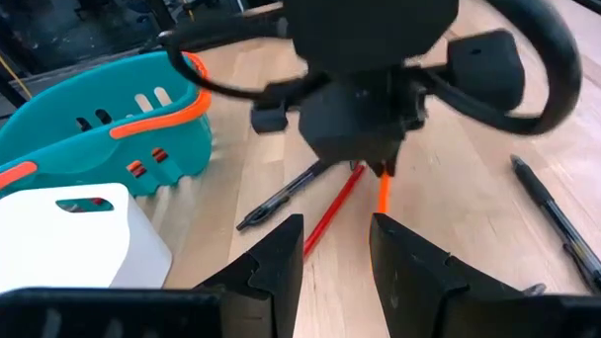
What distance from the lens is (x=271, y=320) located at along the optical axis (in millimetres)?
55

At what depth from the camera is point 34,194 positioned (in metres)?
0.277

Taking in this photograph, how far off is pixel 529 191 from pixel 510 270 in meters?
0.075

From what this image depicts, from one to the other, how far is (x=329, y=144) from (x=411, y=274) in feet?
0.379

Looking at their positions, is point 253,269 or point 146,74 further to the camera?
point 146,74

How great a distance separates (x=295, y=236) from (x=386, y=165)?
21.3 cm

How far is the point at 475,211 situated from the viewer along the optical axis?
255 millimetres

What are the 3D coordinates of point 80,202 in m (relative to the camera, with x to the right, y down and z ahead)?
(-0.196, 0.030, 0.288)

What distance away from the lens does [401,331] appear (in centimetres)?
7.7

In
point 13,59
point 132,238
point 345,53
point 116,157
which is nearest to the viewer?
point 345,53

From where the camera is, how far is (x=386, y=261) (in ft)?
0.287

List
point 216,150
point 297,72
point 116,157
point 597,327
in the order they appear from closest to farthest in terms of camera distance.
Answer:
1. point 597,327
2. point 116,157
3. point 216,150
4. point 297,72

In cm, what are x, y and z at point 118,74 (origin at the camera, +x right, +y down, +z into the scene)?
(-22.7, -11.8, 40.3)

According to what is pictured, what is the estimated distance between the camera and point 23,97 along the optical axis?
240.5 cm

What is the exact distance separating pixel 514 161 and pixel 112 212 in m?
0.354

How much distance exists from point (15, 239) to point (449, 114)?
431 mm

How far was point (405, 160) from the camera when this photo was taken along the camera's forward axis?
311 mm

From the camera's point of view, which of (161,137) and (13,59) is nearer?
(161,137)

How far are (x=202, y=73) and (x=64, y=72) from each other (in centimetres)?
350.7

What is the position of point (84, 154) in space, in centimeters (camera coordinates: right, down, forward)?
(-19.1, -1.3, 28.6)

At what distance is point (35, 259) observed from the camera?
0.295 meters

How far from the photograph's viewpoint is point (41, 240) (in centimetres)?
29.9

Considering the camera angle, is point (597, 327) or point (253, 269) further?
point (253, 269)
